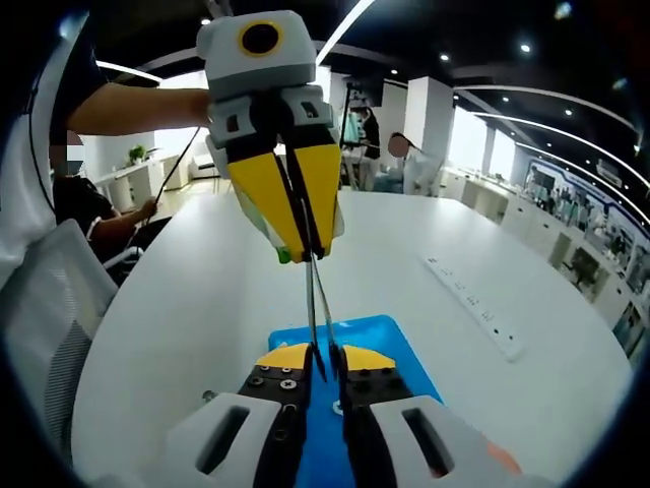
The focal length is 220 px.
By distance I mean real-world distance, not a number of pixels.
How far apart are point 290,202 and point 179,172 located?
400.6 centimetres

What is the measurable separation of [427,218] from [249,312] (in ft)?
1.928

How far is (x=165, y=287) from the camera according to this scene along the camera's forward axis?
26.2 centimetres

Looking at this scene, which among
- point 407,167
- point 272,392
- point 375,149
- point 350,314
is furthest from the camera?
point 375,149

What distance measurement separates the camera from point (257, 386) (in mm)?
65

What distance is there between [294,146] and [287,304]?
0.733ft

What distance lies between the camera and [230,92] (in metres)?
0.107

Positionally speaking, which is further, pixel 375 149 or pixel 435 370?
pixel 375 149

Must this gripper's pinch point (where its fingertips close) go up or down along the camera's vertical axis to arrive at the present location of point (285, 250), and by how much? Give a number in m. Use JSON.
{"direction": "up", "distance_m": 0.061}

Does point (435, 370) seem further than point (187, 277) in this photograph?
No

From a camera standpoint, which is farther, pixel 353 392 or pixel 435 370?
pixel 435 370

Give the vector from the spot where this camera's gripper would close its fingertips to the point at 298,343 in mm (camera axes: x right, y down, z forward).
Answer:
(-30, 24, 54)

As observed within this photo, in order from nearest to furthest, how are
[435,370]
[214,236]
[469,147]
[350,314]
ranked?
[435,370] < [350,314] < [214,236] < [469,147]

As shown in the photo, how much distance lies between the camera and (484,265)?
0.401 m

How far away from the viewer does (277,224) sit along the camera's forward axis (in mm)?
76

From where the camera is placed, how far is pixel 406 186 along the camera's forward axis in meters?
1.982

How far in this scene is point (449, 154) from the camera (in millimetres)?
3710

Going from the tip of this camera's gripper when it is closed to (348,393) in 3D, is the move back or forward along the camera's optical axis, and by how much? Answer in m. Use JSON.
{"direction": "back", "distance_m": 0.061}

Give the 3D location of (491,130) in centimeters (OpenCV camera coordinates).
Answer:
(406.8, -291.2, 354.1)

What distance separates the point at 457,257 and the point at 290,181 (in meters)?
0.456

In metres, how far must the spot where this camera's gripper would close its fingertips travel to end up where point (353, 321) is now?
0.072

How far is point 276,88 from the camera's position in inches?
4.62

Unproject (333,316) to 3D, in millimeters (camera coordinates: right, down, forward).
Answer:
(8, 88, 265)

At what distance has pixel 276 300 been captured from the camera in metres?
0.280

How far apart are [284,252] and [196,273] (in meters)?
0.302

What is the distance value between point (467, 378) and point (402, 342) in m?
0.117

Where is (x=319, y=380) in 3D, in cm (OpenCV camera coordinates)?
(-0.8, 13.1, 18.3)
